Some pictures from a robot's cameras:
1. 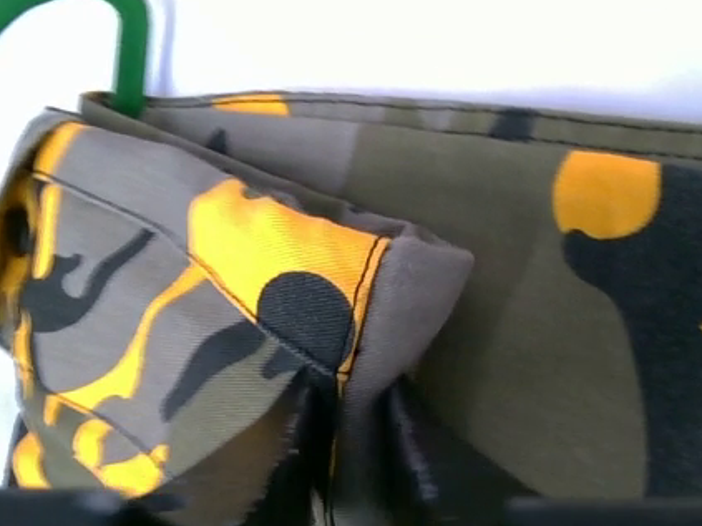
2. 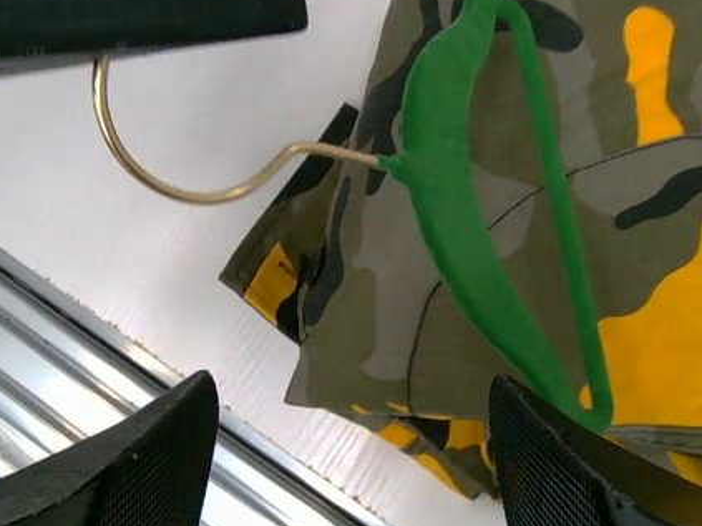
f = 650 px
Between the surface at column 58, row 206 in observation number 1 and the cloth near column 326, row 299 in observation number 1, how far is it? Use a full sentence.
The cloth near column 326, row 299 in observation number 1 and the surface at column 58, row 206 in observation number 1 are 0.123 m apart.
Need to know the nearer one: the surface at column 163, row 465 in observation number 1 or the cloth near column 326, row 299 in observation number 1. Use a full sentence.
Of the surface at column 163, row 465 in observation number 1 and the cloth near column 326, row 299 in observation number 1, the lower depth value goes to the cloth near column 326, row 299 in observation number 1.
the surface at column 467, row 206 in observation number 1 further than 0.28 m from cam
no
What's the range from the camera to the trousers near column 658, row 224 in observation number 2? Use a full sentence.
The range from the camera to the trousers near column 658, row 224 in observation number 2 is 0.235 m.
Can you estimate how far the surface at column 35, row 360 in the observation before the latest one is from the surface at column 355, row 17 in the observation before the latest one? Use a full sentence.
The Euclidean distance from the surface at column 355, row 17 in the observation before the latest one to the surface at column 35, row 360 in the observation before the latest one measures 0.161 m.
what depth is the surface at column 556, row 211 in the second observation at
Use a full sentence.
Measured from the camera, the surface at column 556, row 211 in the second observation is 0.256 m away.
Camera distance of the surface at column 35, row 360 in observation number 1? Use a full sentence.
The camera is separated from the surface at column 35, row 360 in observation number 1 by 0.228 m.
